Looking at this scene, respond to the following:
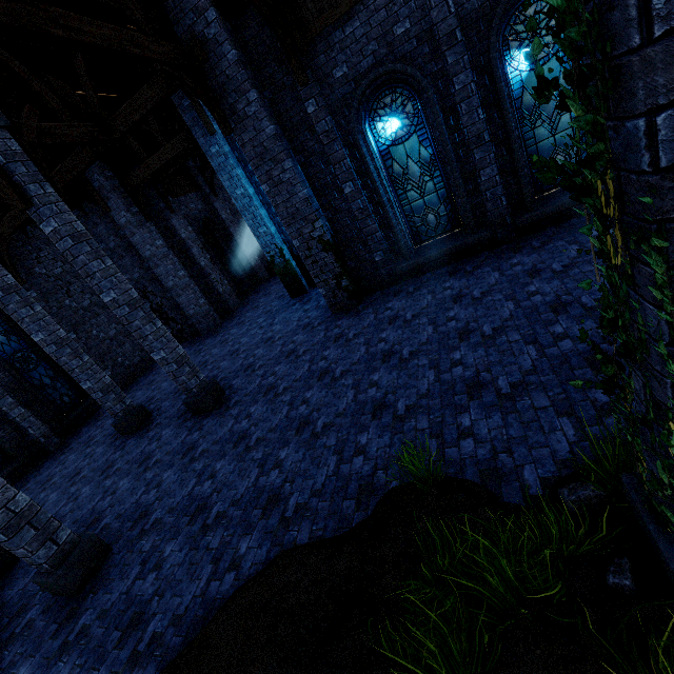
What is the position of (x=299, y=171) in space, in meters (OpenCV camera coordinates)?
(-0.94, -4.19, 8.52)

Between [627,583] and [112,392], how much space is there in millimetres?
10966

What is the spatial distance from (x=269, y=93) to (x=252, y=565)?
9.34 m

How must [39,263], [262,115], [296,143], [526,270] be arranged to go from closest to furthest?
1. [526,270]
2. [262,115]
3. [296,143]
4. [39,263]

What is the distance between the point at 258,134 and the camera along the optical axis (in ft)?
26.2

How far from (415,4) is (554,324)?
673cm

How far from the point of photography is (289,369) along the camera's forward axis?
8383 mm

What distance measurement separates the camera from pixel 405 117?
792 cm

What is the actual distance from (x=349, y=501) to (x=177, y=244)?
15.1 meters

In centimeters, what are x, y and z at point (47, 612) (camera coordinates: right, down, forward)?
(-442, 421, 515)

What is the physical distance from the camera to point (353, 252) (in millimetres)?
9508

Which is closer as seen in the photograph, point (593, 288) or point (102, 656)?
point (102, 656)

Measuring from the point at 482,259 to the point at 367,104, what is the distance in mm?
4589

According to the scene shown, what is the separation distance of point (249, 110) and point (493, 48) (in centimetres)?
520

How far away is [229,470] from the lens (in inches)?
237

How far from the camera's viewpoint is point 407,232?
9.18 meters

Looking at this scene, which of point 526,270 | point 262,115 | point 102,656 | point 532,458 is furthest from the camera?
point 262,115

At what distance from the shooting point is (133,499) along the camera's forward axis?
671cm

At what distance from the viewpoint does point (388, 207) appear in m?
8.45

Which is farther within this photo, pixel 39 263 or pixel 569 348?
pixel 39 263

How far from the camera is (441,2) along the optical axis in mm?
6461

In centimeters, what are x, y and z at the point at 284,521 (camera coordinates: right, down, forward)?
(-69, 244, 446)

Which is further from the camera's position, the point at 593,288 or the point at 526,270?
the point at 526,270
